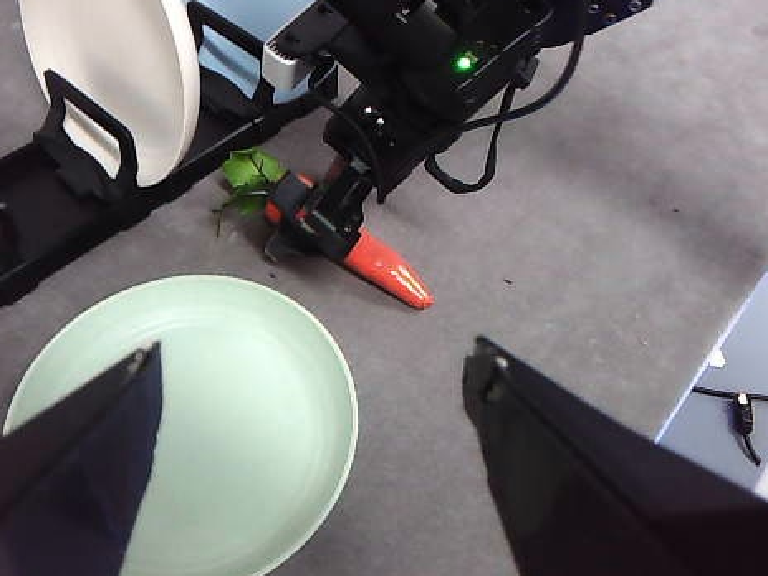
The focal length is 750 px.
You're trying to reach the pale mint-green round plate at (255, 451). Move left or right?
left

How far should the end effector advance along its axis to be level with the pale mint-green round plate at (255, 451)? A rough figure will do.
10 in

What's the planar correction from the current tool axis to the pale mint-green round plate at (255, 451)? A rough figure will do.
left 1 in, then down 8 in

